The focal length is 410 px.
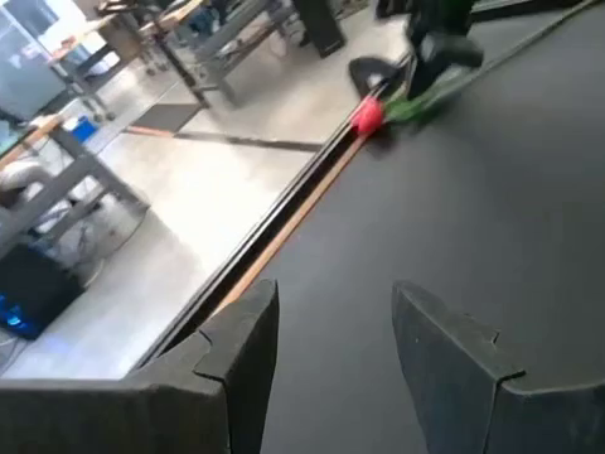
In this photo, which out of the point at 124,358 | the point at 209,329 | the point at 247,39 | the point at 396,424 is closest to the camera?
the point at 209,329

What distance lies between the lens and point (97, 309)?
2.597 m

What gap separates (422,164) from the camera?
0.447 meters

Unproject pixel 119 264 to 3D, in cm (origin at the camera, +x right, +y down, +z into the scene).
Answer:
(-129.2, 26.2, 286.4)

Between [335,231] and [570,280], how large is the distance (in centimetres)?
22.5

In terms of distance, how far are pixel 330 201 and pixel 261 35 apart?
380.2 centimetres

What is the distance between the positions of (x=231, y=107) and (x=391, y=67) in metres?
3.424

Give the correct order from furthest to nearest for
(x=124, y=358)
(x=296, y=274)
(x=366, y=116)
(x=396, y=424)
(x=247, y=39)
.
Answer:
1. (x=247, y=39)
2. (x=124, y=358)
3. (x=366, y=116)
4. (x=296, y=274)
5. (x=396, y=424)

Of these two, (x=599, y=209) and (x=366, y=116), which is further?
(x=366, y=116)

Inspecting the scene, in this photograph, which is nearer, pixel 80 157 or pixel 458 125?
pixel 458 125

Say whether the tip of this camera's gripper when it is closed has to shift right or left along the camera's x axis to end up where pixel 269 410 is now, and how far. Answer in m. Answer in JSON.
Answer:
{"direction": "left", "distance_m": 0.038}

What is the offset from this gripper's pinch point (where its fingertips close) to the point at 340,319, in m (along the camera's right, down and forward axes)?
(0.024, 0.062, 0.251)

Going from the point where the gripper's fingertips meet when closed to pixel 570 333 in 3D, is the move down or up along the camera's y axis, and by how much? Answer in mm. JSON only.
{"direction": "down", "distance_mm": 48}

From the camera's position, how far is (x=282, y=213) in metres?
0.505

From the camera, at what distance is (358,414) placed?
294mm

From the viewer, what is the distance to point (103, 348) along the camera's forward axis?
2.269m

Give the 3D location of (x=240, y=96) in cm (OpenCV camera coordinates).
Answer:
(-59.3, -123.5, 387.6)

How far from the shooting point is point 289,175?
8.155 ft

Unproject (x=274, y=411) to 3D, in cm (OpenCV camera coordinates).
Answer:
(-2.3, 15.1, 33.1)

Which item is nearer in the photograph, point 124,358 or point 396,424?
point 396,424

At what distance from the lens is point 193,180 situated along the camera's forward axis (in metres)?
3.156

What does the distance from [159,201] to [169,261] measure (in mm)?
885

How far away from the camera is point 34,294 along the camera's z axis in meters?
2.730

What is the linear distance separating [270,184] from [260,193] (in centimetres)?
8.3

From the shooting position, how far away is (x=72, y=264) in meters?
3.081

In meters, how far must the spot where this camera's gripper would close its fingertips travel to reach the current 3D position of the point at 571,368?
0.215

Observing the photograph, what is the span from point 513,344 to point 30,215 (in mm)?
3236
